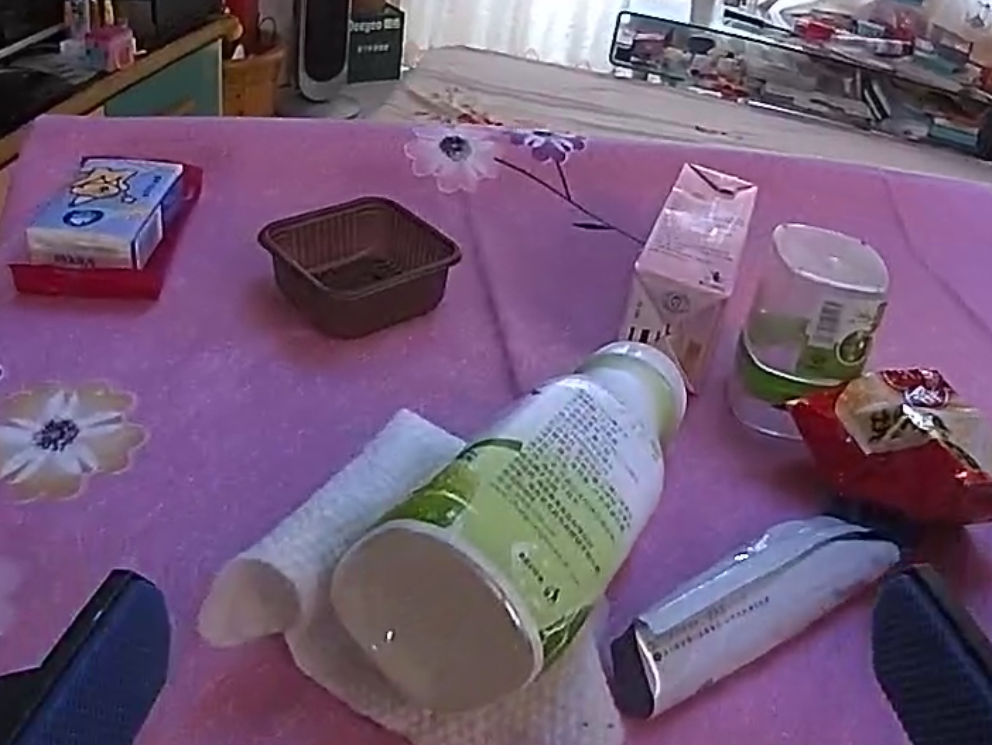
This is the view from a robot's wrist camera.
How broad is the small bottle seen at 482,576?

~4.7 centimetres.

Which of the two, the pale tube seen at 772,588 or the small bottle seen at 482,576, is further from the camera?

The pale tube.

